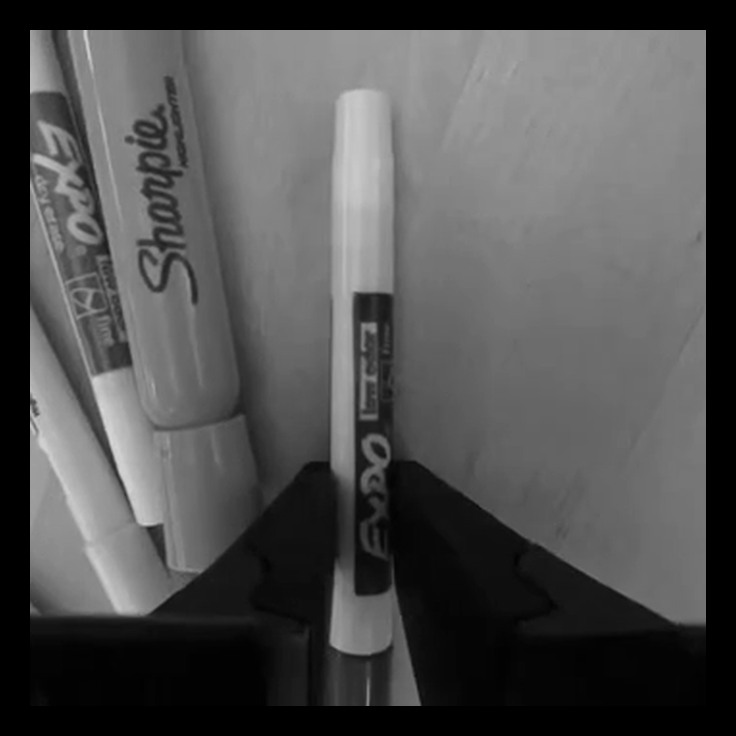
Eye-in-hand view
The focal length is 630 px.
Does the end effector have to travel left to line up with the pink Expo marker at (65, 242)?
Yes.
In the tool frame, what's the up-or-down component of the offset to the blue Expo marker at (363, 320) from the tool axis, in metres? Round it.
0.03 up
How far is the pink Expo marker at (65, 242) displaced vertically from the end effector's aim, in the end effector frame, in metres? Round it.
0.04 up
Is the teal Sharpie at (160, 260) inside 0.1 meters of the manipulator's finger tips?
Yes.
